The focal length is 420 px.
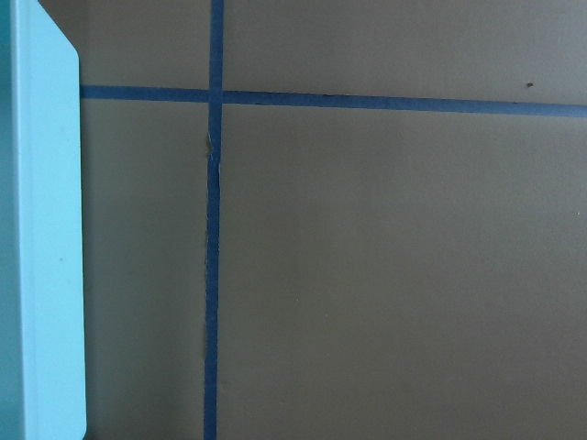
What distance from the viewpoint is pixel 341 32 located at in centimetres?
33.4

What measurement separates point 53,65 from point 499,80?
328mm

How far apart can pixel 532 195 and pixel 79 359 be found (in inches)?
14.82

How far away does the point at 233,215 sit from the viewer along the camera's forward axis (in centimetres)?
33.2

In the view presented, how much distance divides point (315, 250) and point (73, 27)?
25.0cm

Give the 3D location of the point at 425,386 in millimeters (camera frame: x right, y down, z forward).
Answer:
(107, 138, 348)

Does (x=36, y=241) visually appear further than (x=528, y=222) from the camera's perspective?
No

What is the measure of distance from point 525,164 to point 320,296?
20.0 centimetres

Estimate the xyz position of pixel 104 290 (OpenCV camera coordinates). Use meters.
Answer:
(-0.146, 0.055, 0.326)

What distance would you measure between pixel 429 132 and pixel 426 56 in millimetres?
61

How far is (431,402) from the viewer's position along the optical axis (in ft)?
1.14

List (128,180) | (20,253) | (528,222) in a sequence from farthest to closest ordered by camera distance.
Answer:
(528,222), (128,180), (20,253)

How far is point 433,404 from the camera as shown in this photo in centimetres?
34.9

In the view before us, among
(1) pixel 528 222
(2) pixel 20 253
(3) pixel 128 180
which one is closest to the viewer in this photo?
(2) pixel 20 253

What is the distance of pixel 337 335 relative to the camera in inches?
13.43

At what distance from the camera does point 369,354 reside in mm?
344

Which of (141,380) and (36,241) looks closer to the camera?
(36,241)

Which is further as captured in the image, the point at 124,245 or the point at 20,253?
the point at 124,245

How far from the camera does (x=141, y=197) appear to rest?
12.83 inches

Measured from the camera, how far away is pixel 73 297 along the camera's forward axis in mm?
297

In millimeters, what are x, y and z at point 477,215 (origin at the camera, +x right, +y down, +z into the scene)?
(150, -2, 347)

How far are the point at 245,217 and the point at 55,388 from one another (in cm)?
16.8

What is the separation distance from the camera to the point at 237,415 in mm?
336
